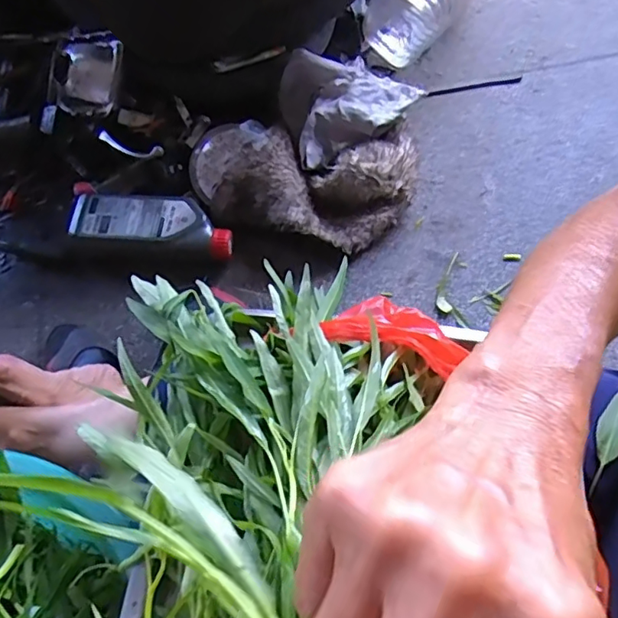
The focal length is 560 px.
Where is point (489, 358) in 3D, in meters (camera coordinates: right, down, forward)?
(0.066, 0.018, 0.204)

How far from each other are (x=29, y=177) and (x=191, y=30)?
1.170 feet

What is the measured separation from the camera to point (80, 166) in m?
0.86

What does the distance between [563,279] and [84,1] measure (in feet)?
2.60

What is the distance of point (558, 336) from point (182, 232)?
2.080 feet

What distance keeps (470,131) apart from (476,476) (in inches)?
34.13

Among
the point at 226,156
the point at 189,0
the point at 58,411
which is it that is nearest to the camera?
the point at 58,411

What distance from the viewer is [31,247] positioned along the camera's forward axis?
0.84m

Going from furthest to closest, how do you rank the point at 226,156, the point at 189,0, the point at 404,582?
the point at 226,156
the point at 189,0
the point at 404,582

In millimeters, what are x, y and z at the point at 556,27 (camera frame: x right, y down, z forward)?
(444, -504, 1000)

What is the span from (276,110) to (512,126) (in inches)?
15.55

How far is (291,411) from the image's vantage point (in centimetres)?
36.9

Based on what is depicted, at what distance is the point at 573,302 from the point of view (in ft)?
0.78

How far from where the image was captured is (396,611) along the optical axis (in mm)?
130

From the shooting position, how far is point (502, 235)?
0.84 metres

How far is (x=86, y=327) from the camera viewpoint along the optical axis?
31.31 inches

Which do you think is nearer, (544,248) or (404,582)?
(404,582)

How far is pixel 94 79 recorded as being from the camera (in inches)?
31.42

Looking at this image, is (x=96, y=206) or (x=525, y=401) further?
(x=96, y=206)

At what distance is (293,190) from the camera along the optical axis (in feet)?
2.59

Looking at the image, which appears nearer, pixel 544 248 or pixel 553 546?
pixel 553 546

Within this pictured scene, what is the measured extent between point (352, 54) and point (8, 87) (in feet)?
1.87

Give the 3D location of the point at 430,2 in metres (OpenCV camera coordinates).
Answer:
(0.202, -0.507, 0.923)
